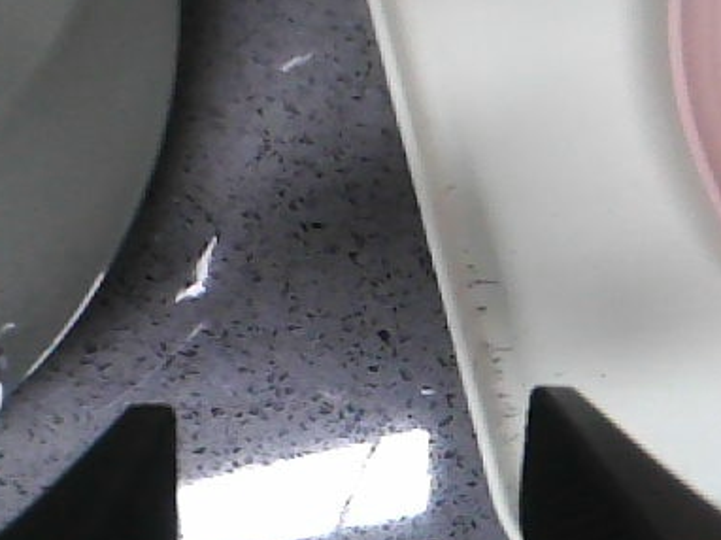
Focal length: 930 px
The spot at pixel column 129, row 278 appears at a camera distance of 25.7 cm.
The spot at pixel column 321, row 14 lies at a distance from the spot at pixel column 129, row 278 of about 8.9 cm.
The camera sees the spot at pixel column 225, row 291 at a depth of 25.4 cm.
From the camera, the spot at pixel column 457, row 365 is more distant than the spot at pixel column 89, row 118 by 6.0 cm.
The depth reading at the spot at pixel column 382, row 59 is 24.8 cm.
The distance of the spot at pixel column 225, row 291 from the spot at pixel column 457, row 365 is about 6.5 cm.
